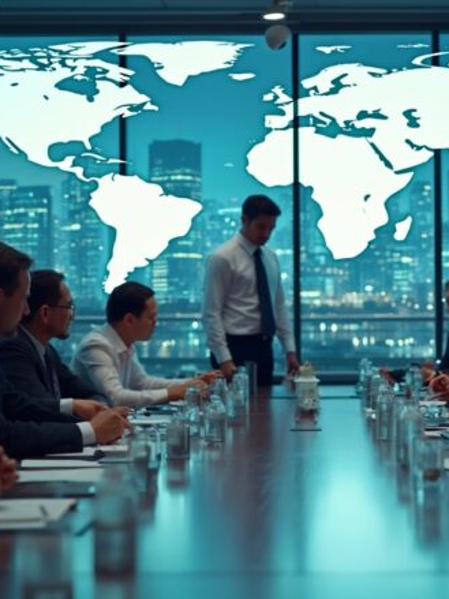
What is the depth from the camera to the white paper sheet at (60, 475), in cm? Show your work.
Edge pixels: (18, 477), (103, 474)
Physical size across the view ≈ 19.0 cm
Size in the image = sqrt((103 - 18)^2 + (477 - 474)^2) = 85 px
Focal length ≈ 1250 px
Depth = focal length * physical size / size in the image = 1250 * 19.0 / 85 = 279.4 cm
